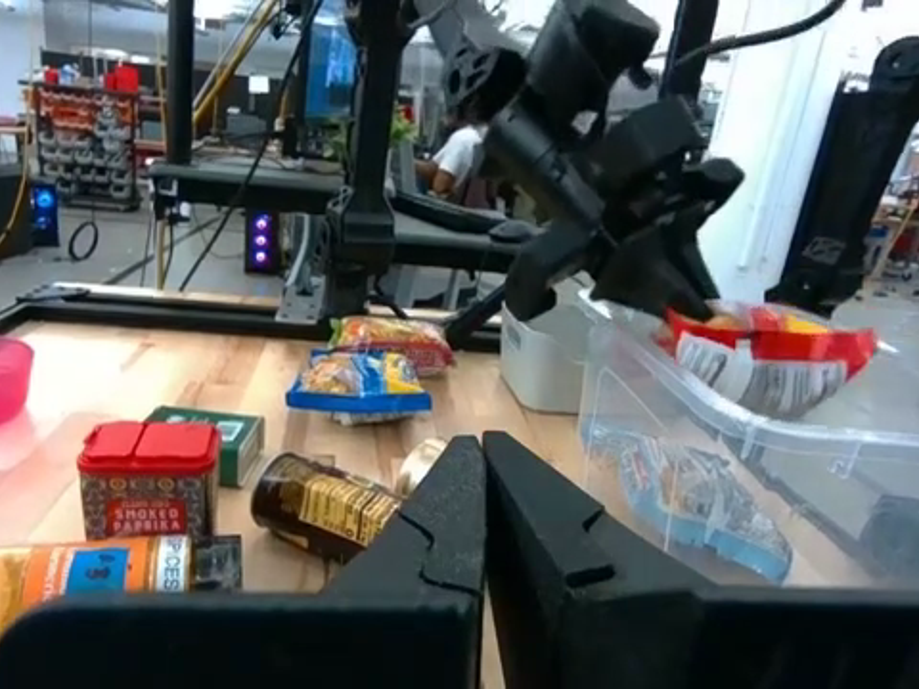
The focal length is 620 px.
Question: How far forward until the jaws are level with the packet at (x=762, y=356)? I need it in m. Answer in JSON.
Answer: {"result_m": 0.219}

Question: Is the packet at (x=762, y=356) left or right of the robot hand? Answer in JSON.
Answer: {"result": "right"}

